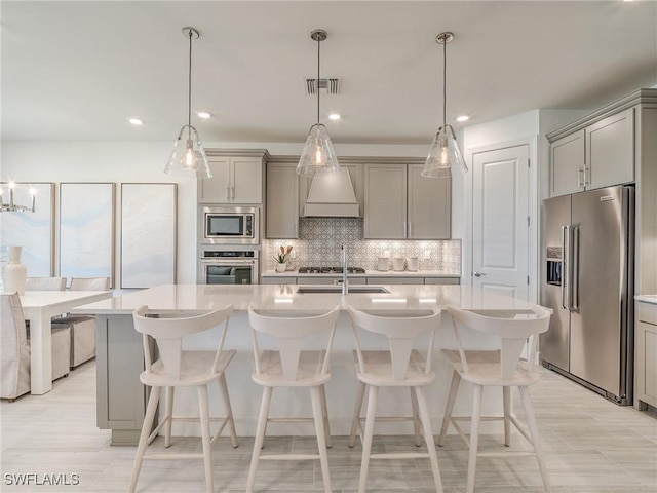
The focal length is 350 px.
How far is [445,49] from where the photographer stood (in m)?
2.48

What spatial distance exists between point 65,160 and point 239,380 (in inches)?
169

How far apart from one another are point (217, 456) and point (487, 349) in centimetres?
178

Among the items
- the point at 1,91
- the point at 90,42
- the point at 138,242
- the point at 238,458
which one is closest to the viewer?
the point at 238,458

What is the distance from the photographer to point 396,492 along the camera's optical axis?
68.6 inches

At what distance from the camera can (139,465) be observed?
5.49ft

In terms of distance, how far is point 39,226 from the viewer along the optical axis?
4594 mm

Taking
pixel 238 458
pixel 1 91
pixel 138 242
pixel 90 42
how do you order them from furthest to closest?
pixel 138 242 → pixel 1 91 → pixel 90 42 → pixel 238 458

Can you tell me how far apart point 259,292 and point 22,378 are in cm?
209

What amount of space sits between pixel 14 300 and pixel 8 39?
186 centimetres

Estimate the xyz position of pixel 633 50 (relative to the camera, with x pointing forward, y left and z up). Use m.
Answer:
(2.54, -2.20, 1.41)

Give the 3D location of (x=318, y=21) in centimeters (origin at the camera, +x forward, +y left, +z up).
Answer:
(218, 6, 140)

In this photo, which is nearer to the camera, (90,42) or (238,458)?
(238,458)

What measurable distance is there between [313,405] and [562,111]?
3.80 m

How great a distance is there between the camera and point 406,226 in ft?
14.9

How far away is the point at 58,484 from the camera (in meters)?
1.81

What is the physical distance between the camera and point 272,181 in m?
4.52

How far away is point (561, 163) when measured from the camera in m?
3.43

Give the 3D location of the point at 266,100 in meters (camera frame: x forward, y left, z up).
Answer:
(3.34, 0.59, 1.39)

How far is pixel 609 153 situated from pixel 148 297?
3643 millimetres

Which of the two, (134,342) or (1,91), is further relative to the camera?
(1,91)

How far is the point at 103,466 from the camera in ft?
6.35

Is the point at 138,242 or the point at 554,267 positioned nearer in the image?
the point at 554,267
